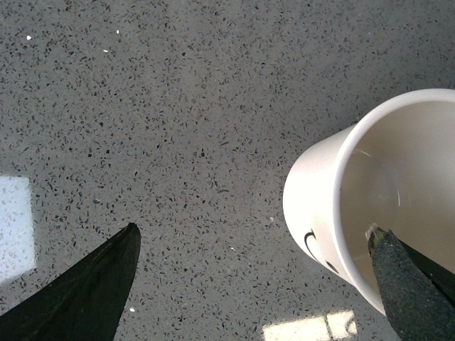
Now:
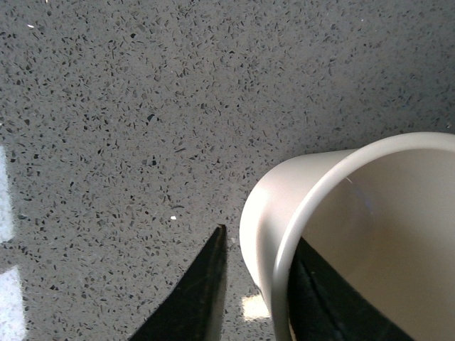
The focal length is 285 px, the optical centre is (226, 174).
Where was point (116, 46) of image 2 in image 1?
[171, 62]
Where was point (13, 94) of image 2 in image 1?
[91, 103]
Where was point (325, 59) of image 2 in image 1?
[341, 65]
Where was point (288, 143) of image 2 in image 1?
[314, 135]
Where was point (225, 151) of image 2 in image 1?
[261, 143]
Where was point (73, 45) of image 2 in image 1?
[137, 64]
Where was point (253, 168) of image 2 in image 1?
[285, 157]
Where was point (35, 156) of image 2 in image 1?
[107, 151]
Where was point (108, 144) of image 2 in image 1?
[165, 140]
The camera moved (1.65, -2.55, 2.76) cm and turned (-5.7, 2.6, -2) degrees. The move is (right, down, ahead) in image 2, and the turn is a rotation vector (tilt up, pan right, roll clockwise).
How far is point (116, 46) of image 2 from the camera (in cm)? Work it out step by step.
Match in image 1: (171, 62)
Lens distortion: small
Corrected for the turn = (171, 62) rotated by (5.7, -2.6, 2) degrees = (159, 24)
Disparity in x = 159 - 116 = 43 px
Pixels from centre = 159 - 226 = -67 px
Depth = (focal length * move right - pixels from centre * move ahead) / disparity = (285 * 1.65 - (-67) * 2.76) / 43 = (470.25 - (-184.92)) / 43 = 655.17 / 43 = 15.2 cm
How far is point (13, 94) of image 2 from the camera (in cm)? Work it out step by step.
Match in image 1: (91, 103)
Lens distortion: small
Corrected for the turn = (91, 103) rotated by (5.7, -2.6, 2) degrees = (73, 65)
Disparity in x = 73 - 13 = 60 px
Pixels from centre = 73 - 226 = -153 px
Depth = (focal length * move right - pixels from centre * move ahead) / disparity = (285 * 1.65 - (-153) * 2.76) / 60 = (470.25 - (-422.28)) / 60 = 892.53 / 60 = 14.9 cm
